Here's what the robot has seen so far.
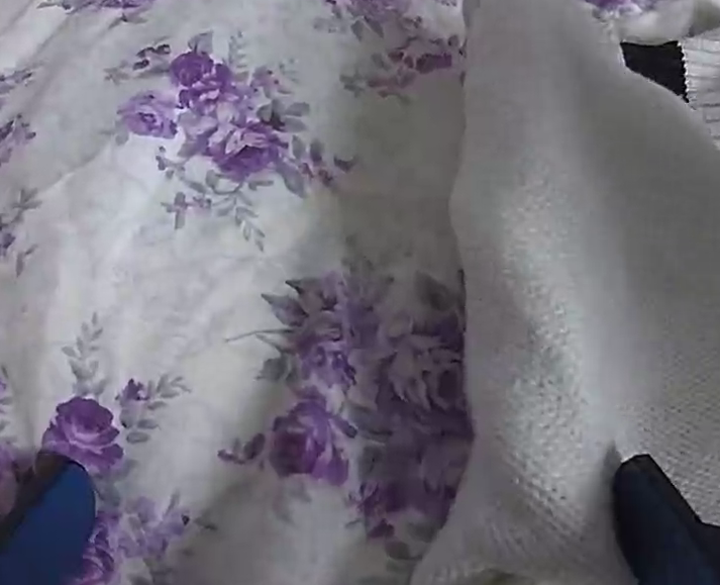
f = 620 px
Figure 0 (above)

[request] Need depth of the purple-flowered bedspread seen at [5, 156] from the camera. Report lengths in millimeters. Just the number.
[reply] 137
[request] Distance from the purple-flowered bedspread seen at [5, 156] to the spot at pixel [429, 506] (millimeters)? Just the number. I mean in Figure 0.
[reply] 130
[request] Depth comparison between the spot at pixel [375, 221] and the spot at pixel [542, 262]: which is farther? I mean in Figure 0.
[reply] spot at pixel [375, 221]
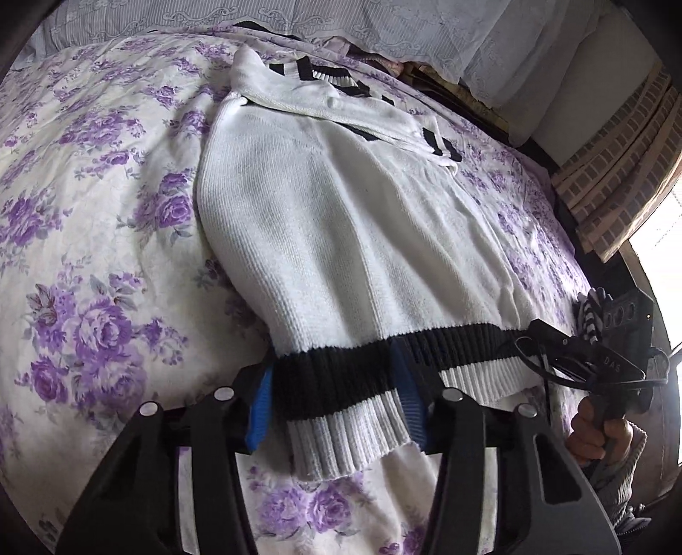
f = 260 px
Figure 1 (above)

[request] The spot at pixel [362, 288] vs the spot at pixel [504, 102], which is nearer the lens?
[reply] spot at pixel [362, 288]
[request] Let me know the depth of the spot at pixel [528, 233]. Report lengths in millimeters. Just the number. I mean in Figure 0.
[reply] 117
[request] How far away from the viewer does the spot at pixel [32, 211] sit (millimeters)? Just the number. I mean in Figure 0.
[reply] 127
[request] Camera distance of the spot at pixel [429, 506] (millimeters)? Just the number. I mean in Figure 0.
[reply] 111
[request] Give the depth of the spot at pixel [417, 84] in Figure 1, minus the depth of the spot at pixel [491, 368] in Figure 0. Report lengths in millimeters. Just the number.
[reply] 437
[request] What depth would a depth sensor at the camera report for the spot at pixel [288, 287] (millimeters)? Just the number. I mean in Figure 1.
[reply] 117
